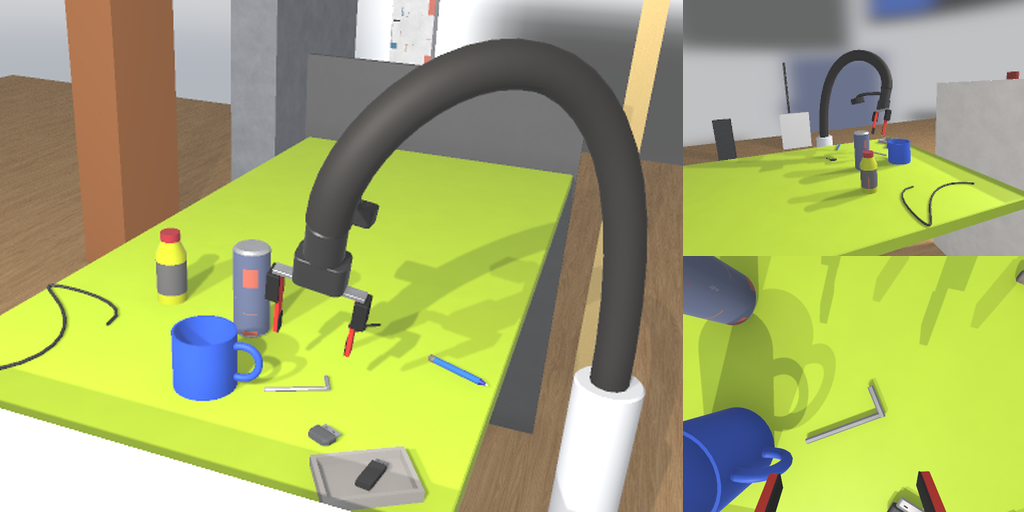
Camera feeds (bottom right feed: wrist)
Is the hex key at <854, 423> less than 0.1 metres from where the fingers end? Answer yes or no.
Yes
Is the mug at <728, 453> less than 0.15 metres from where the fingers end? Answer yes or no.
Yes
